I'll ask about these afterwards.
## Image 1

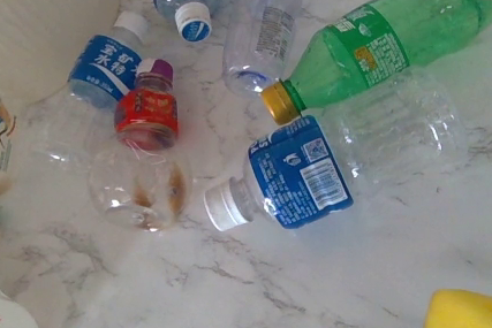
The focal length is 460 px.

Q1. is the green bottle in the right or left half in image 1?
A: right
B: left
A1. A

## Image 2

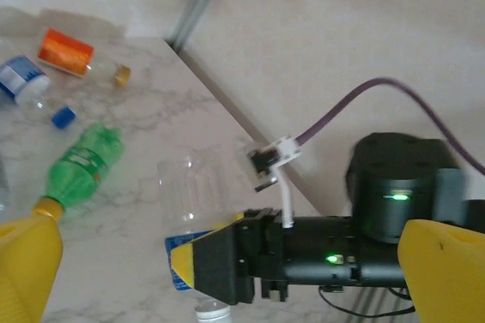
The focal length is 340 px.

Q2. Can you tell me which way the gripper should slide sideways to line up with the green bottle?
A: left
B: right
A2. A

